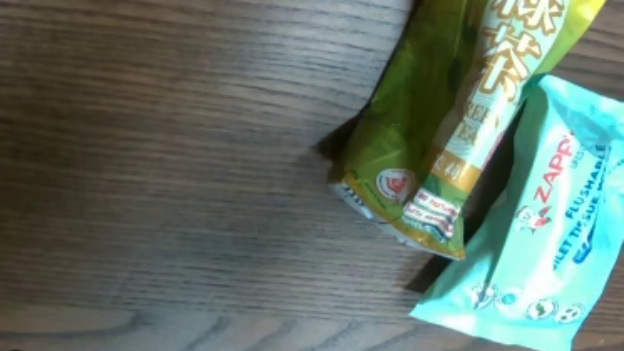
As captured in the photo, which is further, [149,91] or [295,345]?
[295,345]

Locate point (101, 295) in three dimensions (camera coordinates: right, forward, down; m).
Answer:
(-0.095, 0.243, 0.054)

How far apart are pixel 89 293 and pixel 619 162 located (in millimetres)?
234

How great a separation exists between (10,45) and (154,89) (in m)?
0.057

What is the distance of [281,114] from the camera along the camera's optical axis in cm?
23.0

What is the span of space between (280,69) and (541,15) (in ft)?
0.331

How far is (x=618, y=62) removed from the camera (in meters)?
0.239

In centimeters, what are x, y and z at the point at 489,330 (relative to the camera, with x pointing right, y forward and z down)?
(8.0, 24.3, 7.0)

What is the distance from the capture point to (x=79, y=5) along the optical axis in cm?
21.1

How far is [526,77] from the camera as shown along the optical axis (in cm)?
17.5

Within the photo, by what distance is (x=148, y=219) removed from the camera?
23.6cm

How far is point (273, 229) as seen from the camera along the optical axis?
0.243 meters

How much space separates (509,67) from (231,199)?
0.126 metres

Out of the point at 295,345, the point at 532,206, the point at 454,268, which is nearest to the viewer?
the point at 532,206

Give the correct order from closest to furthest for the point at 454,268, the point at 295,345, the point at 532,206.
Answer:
the point at 532,206, the point at 454,268, the point at 295,345

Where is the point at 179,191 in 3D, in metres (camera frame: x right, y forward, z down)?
(-0.057, 0.235, 0.007)

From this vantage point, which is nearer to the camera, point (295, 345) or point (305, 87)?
point (305, 87)

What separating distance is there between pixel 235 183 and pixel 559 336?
165 millimetres

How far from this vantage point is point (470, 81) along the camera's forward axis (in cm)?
17.7

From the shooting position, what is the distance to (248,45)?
0.728 feet

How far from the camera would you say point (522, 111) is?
225mm

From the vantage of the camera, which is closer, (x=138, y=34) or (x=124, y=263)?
(x=138, y=34)

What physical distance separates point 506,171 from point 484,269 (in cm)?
4.6
